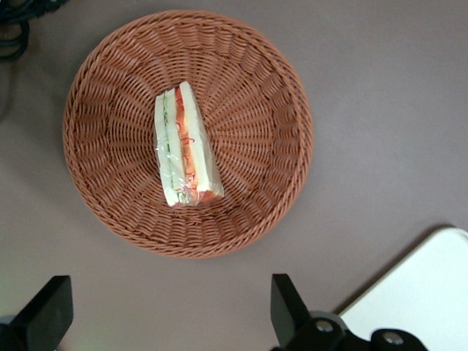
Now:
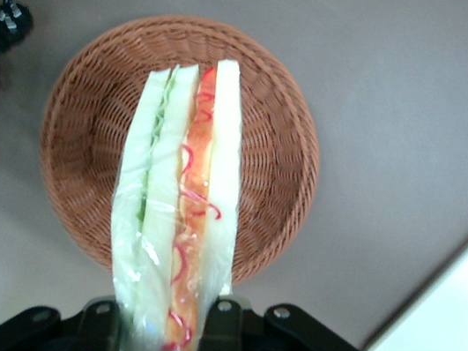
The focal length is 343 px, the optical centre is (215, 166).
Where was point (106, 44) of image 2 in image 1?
[143, 27]
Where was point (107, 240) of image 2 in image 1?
[114, 203]
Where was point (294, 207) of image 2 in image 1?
[286, 191]
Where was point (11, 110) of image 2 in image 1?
[34, 72]
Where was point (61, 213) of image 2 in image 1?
[75, 173]
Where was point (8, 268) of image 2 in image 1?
[5, 221]
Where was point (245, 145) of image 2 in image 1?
[248, 134]
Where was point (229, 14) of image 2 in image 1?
[251, 18]
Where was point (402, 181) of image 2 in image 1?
[373, 182]
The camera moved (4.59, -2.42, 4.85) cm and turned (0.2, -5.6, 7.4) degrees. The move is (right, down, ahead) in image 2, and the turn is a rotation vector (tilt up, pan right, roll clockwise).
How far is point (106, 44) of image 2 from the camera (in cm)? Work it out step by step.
Same point in image 1: (143, 27)
Lens distortion: small
With the camera's turn undone = (143, 27) rotated by (-0.2, 5.6, -7.4) degrees = (161, 39)
Shift in x = 161 - 106 = 55 px
Pixels from centre = 161 - 215 = -54 px
Depth = (focal length · move right - pixels from centre · move ahead) / shift = (343 · 4.59 - (-54) · 4.85) / 55 = (1574.37 - (-261.9)) / 55 = 1836.27 / 55 = 33.4 cm
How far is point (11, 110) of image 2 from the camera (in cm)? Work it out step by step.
Same point in image 1: (34, 72)
Lens distortion: small
With the camera's turn undone = (34, 72) rotated by (-0.2, 5.6, -7.4) degrees = (65, 98)
Shift in x = 65 - 11 = 54 px
Pixels from centre = 65 - 215 = -150 px
Depth = (focal length · move right - pixels from centre · move ahead) / shift = (343 · 4.59 - (-150) · 4.85) / 54 = (1574.37 - (-727.5)) / 54 = 2301.87 / 54 = 42.6 cm
